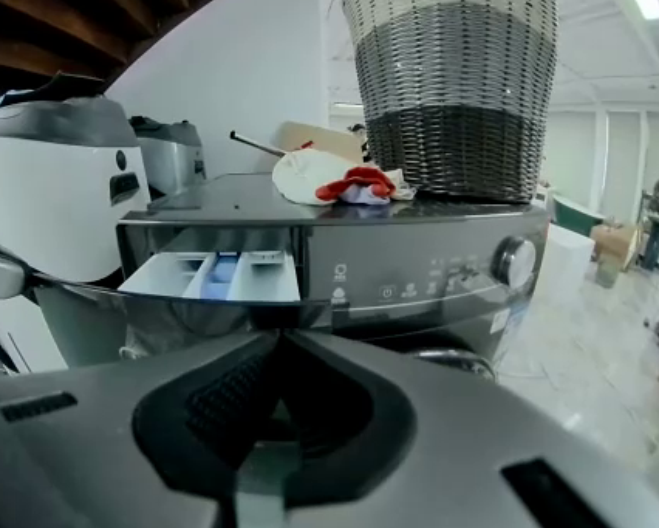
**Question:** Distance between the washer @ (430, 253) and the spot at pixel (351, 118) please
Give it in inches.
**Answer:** 226.1in

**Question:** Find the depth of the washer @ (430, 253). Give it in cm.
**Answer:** 24.9cm

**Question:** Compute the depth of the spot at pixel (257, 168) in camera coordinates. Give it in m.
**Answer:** 1.495m

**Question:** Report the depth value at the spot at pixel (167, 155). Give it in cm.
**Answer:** 81.7cm

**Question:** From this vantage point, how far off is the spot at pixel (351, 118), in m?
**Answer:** 4.869m

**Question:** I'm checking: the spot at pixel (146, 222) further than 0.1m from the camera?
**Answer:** yes

